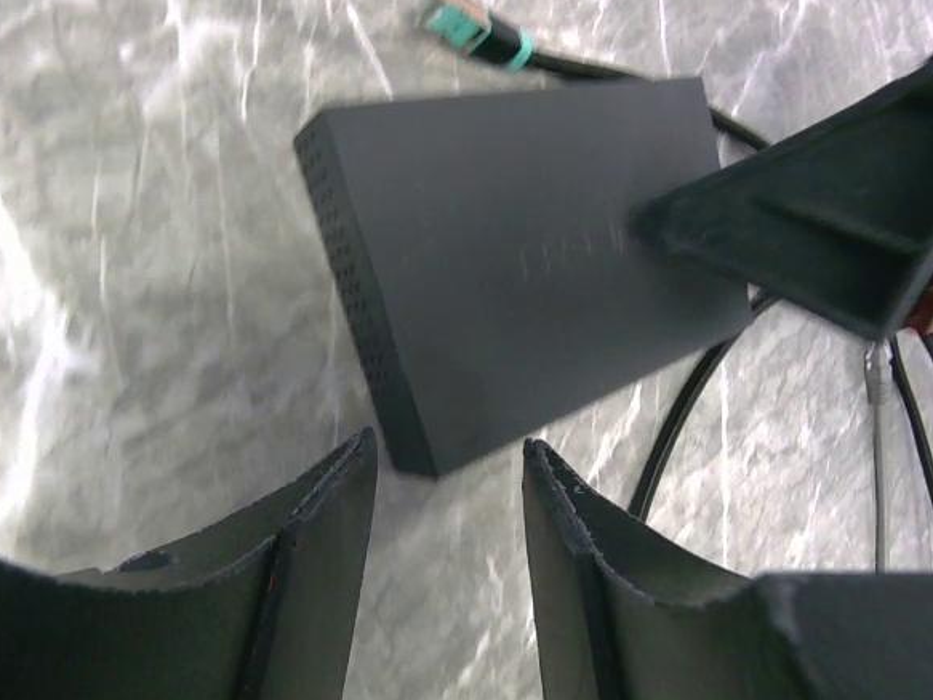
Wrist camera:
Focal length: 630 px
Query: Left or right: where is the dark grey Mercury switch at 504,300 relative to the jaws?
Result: Right
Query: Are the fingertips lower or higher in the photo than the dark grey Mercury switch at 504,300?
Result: Lower
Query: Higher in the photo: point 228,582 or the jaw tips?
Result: The jaw tips
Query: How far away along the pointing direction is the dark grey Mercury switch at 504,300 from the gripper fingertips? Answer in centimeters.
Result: 5.0 cm
